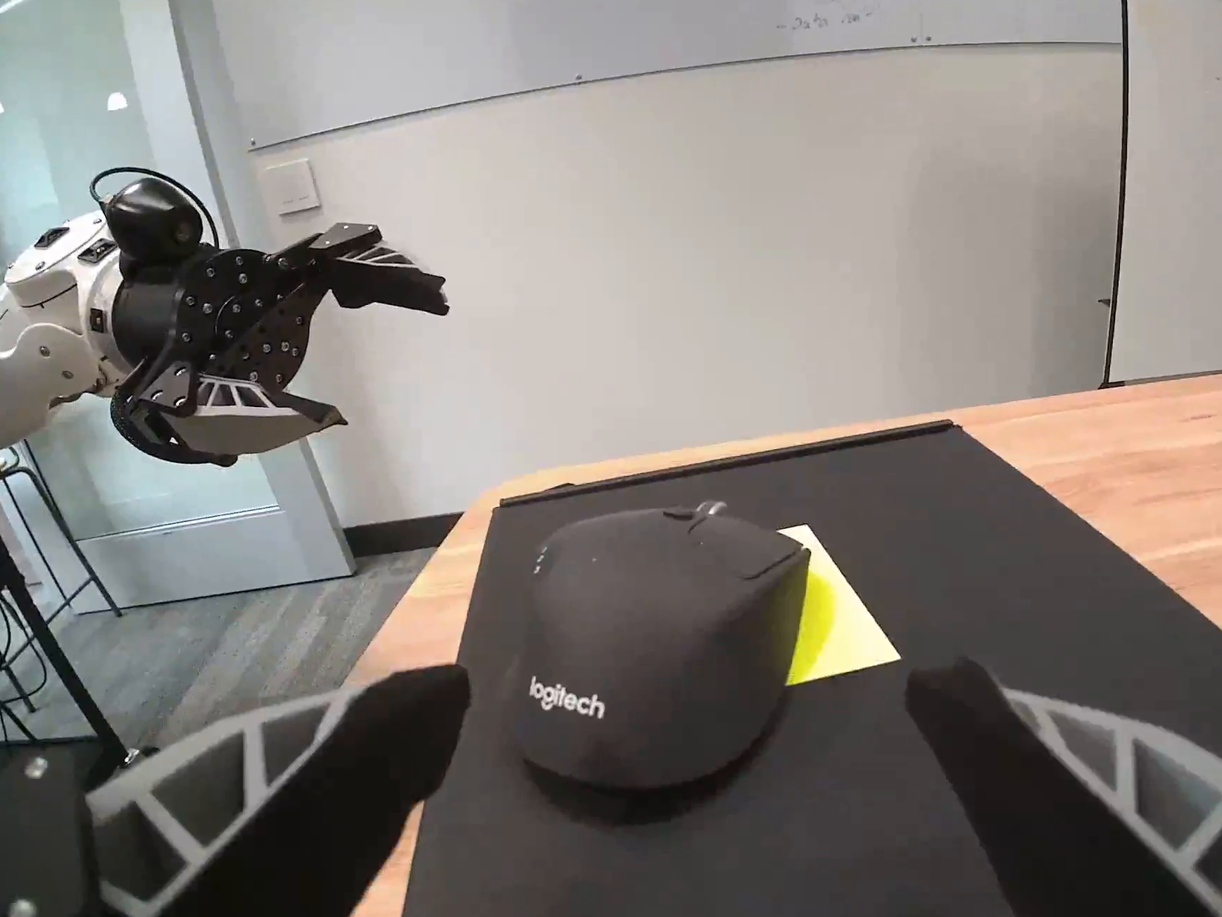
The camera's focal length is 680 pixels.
How wide is the mouse, so I know how far to open the claw? A rough figure will do.
Answer:
Just about 7 centimetres.
Let me know the depth of the mouse. A rough figure will do.
Answer:
It's 14 centimetres away.
